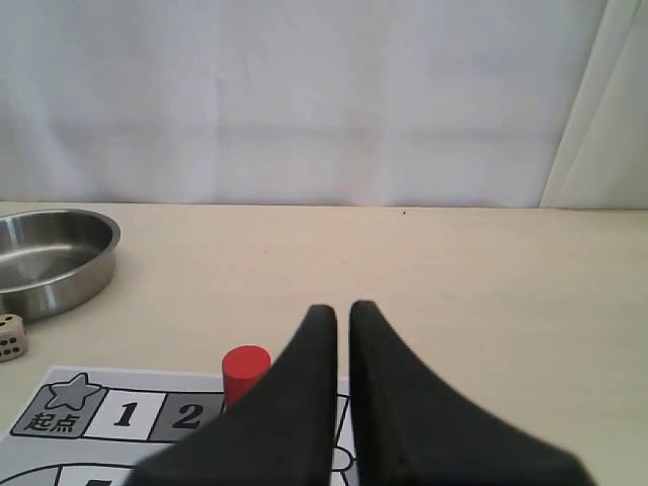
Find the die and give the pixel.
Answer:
[11, 337]

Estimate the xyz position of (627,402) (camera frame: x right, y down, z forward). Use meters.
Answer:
(0.241, 0.143, 0.399)

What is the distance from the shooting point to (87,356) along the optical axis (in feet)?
1.417

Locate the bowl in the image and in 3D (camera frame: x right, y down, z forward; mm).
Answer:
[51, 258], at (-310, 41, 574)

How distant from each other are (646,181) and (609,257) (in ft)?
0.626

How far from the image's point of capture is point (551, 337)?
47.0 centimetres

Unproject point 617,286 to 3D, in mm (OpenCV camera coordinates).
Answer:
(325, 70, 557)

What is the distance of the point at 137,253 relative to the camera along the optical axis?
59.5cm

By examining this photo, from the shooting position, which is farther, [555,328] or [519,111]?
[519,111]

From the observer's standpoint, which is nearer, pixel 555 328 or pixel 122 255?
pixel 555 328

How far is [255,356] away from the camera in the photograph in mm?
354

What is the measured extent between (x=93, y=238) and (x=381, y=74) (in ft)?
1.332

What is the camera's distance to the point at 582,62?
25.45 inches

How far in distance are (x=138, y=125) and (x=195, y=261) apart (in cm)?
22.4

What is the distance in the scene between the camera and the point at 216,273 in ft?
1.825

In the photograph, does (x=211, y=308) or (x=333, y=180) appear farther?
(x=333, y=180)

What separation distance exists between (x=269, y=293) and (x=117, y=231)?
0.591 ft

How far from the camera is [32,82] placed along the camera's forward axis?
25.45 inches

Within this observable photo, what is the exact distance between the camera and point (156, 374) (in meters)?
0.415
